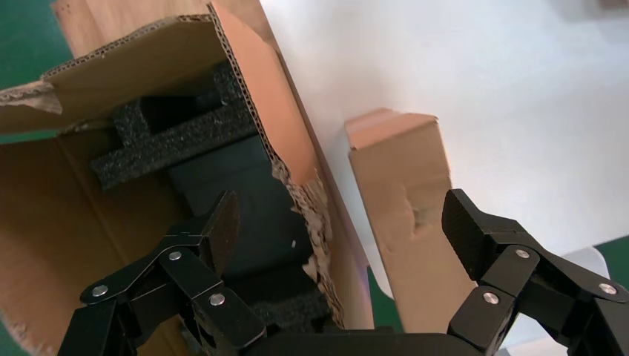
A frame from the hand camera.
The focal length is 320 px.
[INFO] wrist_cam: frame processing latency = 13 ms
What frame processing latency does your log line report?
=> The log line reports a frame processing latency of 13 ms.
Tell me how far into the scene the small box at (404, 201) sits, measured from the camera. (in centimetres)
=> Roughly 18.1 cm
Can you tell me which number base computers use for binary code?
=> Base two
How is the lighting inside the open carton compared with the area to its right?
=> The inside of the carton is much darker than the bright area to its right.
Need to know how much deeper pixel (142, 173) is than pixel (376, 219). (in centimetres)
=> Roughly 18.0 cm
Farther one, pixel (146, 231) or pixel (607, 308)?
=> Pixel (146, 231)
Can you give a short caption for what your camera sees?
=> Gripper above an open cardboard box
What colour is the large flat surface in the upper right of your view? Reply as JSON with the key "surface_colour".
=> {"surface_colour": "white"}
